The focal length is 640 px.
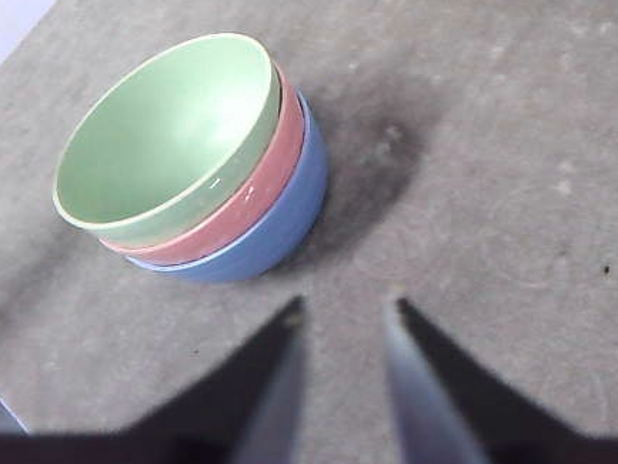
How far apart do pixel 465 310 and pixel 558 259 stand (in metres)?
0.056

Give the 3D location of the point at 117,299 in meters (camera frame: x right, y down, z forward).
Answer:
(-0.142, 0.049, 0.496)

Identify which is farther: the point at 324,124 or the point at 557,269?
the point at 324,124

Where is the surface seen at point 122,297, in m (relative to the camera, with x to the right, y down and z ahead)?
(-0.139, 0.048, 0.494)

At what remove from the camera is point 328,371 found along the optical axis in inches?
14.78

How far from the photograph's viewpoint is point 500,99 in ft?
1.326

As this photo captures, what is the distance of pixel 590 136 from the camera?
0.360m

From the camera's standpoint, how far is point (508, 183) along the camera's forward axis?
1.218ft

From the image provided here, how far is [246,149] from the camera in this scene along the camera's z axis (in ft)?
1.080

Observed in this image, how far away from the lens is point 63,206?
1.203 ft

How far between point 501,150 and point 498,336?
0.117 m

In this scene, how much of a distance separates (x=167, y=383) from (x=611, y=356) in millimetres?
271

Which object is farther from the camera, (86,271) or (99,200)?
(86,271)

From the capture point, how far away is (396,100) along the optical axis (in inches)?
17.74

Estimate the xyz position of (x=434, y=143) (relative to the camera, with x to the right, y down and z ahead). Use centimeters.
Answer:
(8.2, -5.8, 41.4)

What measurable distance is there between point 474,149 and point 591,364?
0.491 ft

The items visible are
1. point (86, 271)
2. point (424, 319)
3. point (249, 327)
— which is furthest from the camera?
point (86, 271)

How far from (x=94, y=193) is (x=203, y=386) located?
0.337m

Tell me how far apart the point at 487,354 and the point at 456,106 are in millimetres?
172

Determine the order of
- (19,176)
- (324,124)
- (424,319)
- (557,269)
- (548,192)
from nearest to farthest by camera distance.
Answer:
(424,319) < (557,269) < (548,192) < (324,124) < (19,176)

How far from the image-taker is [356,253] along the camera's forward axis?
0.404 meters

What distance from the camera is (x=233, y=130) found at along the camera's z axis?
0.456 metres
